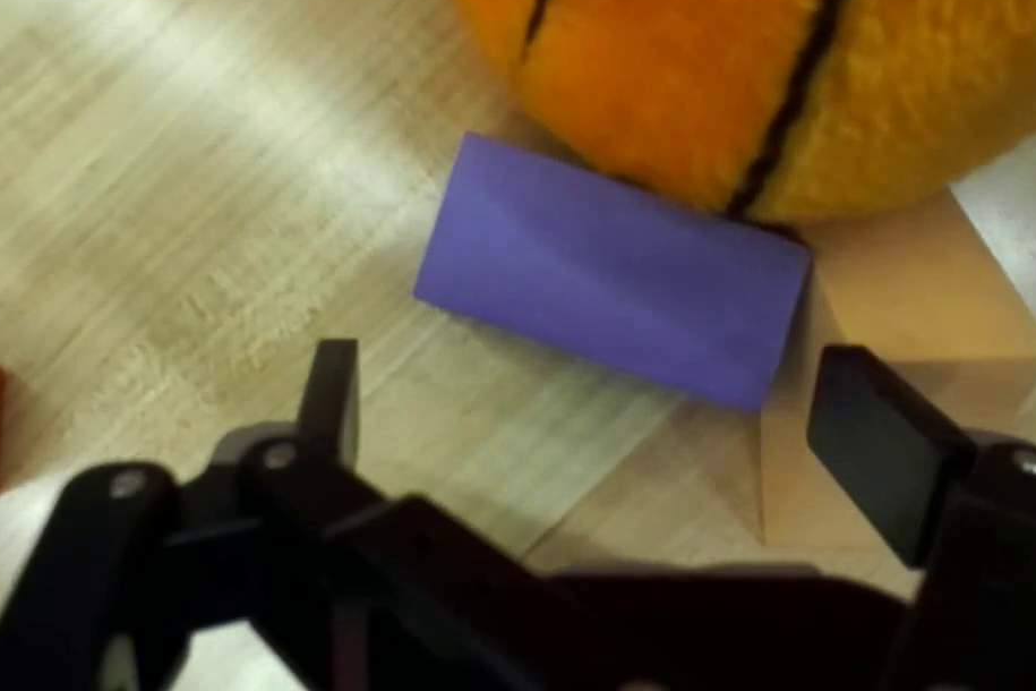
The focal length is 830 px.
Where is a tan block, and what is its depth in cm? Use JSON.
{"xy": [922, 295], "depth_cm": 15.9}
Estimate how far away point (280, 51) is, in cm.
21.5
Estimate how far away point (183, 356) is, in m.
0.216
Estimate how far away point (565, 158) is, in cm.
21.1
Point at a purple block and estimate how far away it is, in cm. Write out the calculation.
Pixel: (616, 273)
Opposite edges: (437, 216), (789, 332)
Size in the image = √((789 − 437)² + (332 − 216)²) = 371 px
Actual size ≈ 7.4 cm
Depth = focal length × actual size ÷ size in the image = 830 × 7.4 ÷ 371 = 16.6 cm
